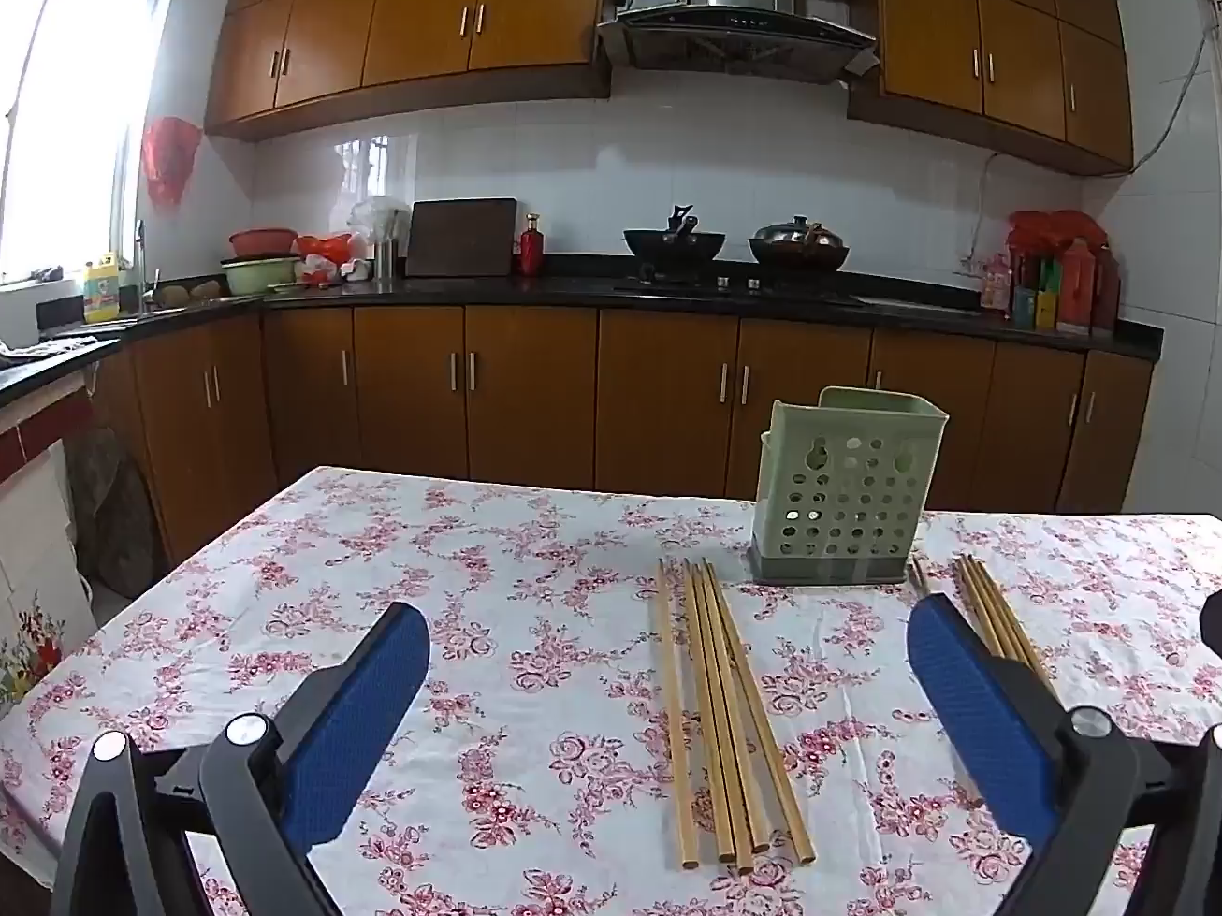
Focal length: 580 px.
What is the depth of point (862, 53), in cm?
144.4
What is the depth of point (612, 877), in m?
0.18
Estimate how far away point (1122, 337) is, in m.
1.64
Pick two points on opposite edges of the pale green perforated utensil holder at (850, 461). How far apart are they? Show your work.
True span ≈ 15.4 cm
Opposite edges: (837, 584), (859, 388)
Span in the image = √((859 − 837)² + (584 − 388)²) = 197 px
